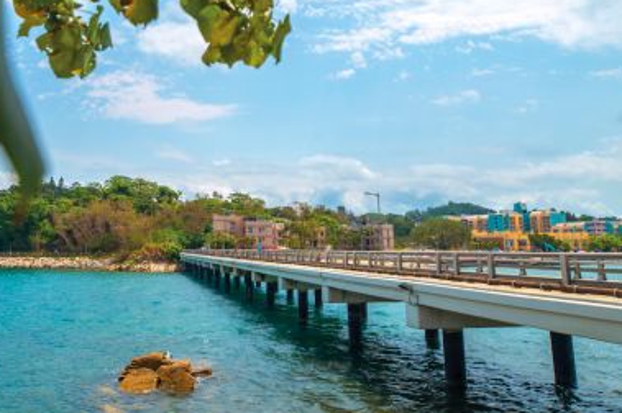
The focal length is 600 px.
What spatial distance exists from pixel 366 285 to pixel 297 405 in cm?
472

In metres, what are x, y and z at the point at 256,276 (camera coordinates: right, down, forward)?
(-3.98, 4.57, 41.48)

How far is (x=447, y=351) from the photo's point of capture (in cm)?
1663

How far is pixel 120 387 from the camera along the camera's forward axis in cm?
1702

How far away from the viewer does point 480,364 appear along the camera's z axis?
68.0 ft

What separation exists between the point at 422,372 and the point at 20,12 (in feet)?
60.2

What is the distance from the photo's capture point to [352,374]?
18.6m

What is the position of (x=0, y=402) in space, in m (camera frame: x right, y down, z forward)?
(-8.57, 5.32, 16.21)

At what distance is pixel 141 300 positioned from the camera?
4227 centimetres

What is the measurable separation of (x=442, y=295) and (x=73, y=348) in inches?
641

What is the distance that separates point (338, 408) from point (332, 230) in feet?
217

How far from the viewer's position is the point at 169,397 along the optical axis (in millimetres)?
15836

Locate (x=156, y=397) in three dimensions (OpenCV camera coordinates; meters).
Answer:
(-4.10, 4.87, 15.80)

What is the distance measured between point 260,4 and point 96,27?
69 cm

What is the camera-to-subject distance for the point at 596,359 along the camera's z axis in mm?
22636

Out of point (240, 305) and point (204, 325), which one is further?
point (240, 305)

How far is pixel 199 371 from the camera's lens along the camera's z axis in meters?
18.3

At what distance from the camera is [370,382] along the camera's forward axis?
17.4 m

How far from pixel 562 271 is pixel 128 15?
12.9 meters
